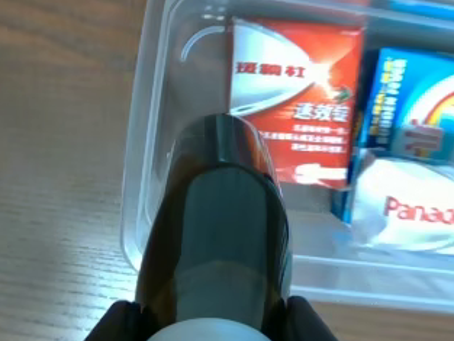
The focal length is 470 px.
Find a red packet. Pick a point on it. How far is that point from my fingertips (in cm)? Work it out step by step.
Where the fingertips would meet: pixel (191, 324), depth ≈ 9.5 cm
Red packet: pixel (295, 57), depth ≈ 24.4 cm
Forward = object depth - fingertip depth = 24.4 - 9.5 = 14.9 cm
Right of the fingertips ≈ 5.2 cm
Down from the fingertips ≈ -8.6 cm
Total distance = sqrt(forward^2 + right^2 + down^2) = sqrt(14.9^2 + 5.2^2 + (-8.6)^2) = 18.0 cm
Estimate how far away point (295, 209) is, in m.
0.300
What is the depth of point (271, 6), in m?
0.278
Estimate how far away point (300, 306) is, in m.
0.088
